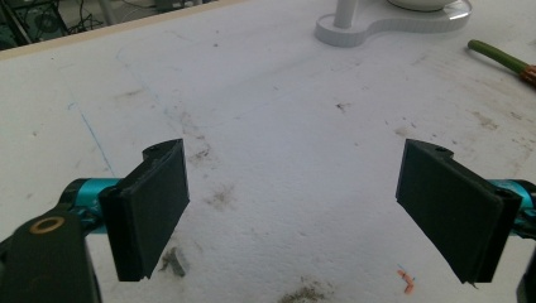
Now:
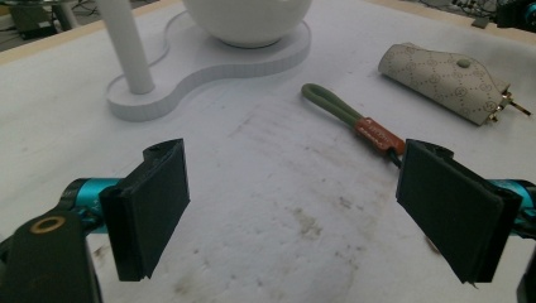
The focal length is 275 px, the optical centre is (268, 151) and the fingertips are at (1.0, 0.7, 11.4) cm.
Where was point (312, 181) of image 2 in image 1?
[485, 99]
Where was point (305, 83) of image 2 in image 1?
[471, 39]
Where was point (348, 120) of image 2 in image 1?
[515, 67]
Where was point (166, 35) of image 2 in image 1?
out of view
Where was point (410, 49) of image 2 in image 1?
out of view
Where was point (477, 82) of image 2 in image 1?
out of view
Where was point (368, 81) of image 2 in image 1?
[529, 47]
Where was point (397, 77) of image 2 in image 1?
out of view
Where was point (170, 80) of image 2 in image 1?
[362, 22]
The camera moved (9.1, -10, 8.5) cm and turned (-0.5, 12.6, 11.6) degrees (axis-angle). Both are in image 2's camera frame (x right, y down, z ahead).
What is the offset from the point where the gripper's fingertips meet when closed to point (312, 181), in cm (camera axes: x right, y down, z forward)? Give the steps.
Match in image 1: (485, 99)
Lens distortion: small
Corrected for the turn = (485, 99) rotated by (0.5, -12.6, -11.6) degrees = (388, 71)
Disparity in y = 71 - 181 = -110 px
Pixels from centre = 71 - 151 = -80 px
Depth = (focal length * move down - pixels from centre * move ahead) / disparity = (275 * (-10) - (-80) * 8.5) / (-110) = (-2750 - (-680)) / (-110) = -2070 / (-110) = 18.8 cm
Right of the camera = (x - centre x) * depth / focal length = (312 - 268) * 18.8 / 275 = 3.0 cm
Down from the camera = (y - centre y) * depth / focal length = (181 - 151) * 18.8 / 275 = 2.1 cm
From the fingertips = (right, down, depth) - fingertips = (3.0, 2.1, 18.8) - (1.0, 0.7, 11.4) = (2.0, 1.4, 7.4) cm
Between the fingers? no
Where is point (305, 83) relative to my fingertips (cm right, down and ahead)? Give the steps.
Match in image 1: (471, 39)
Lens distortion: small
Corrected for the turn = (471, 39) rotated by (0.5, -12.6, -11.6) degrees = (368, 20)
Disparity in x = 368 - 305 = 63 px
Pixels from centre = 368 - 268 = 100 px
Depth = (focal length * move right - pixels from centre * move ahead) / disparity = (275 * 9.1 - 100 * 8.5) / 63 = (2502.5 - 850) / 63 = 1652.5 / 63 = 26.2 cm
Right of the camera = (x - centre x) * depth / focal length = (305 - 268) * 26.2 / 275 = 3.5 cm
Down from the camera = (y - centre y) * depth / focal length = (83 - 151) * 26.2 / 275 = -6.5 cm
From the fingertips = (right, down, depth) - fingertips = (3.5, -6.5, 26.2) - (1.0, 0.7, 11.4) = (2.5, -7.2, 14.8) cm
Between the fingers? no
